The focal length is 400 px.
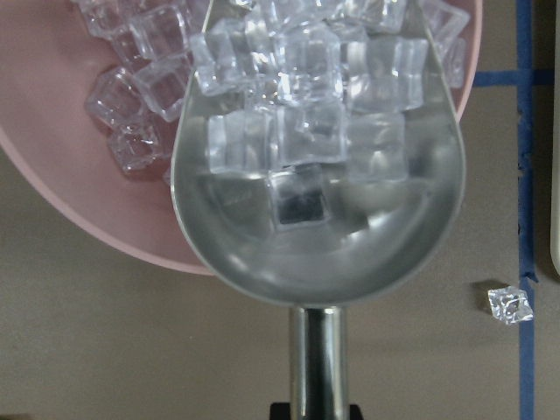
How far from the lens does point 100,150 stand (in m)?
0.201

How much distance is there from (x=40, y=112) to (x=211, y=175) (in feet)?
0.302

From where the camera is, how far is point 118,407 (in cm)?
26.6

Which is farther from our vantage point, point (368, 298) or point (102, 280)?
point (102, 280)

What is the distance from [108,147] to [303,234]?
11.5 cm

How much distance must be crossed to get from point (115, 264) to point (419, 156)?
0.200 metres

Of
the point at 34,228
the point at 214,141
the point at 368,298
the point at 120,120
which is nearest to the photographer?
the point at 368,298

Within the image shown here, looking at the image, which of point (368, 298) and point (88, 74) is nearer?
point (368, 298)

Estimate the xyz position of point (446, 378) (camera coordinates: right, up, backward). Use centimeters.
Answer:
(11.0, -11.2, -26.7)

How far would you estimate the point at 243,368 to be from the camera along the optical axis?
265 millimetres

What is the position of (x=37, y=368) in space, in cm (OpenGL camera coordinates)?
(-16.0, -10.5, -26.5)

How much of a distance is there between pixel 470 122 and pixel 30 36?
0.250m

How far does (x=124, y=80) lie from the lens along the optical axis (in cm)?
20.4

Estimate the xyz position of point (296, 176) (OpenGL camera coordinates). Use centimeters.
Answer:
(0.6, 1.3, -15.7)

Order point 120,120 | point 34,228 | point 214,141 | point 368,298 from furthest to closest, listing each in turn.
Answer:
point 34,228
point 120,120
point 214,141
point 368,298

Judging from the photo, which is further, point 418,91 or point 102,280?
point 102,280

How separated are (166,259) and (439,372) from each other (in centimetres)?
20.2

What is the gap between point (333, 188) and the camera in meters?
0.156

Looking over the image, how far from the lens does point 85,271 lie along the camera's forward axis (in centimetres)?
26.1

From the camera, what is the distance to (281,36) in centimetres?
15.5

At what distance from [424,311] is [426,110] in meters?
0.157

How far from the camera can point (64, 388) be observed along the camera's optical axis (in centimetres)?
26.5

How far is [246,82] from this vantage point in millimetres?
159
